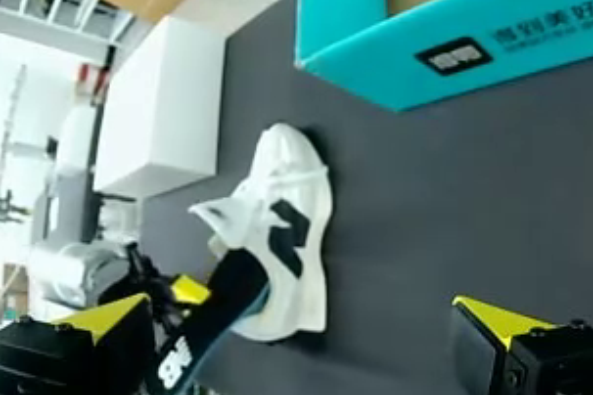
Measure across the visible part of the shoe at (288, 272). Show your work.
Actual size ≈ 22.1 cm
Opposite edges: (250, 169), (311, 331)
Apparent size = √((311 − 250)² + (331 − 169)²) = 173 px
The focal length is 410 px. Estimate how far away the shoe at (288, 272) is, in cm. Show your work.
Depth = focal length × actual size / apparent size = 410 × 22.1 / 173 = 52.4 cm
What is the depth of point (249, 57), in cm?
76.1
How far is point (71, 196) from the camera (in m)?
1.886
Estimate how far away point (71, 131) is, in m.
1.808
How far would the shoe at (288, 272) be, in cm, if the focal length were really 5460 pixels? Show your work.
Depth = focal length × actual size / apparent size = 5460 × 22.1 / 173 = 697.5 cm
